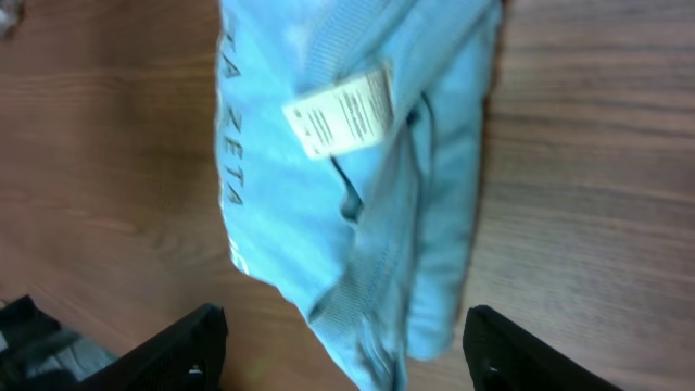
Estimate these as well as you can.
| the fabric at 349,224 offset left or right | 0.2 centimetres to the right |
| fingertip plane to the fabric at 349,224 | 7.9 centimetres |
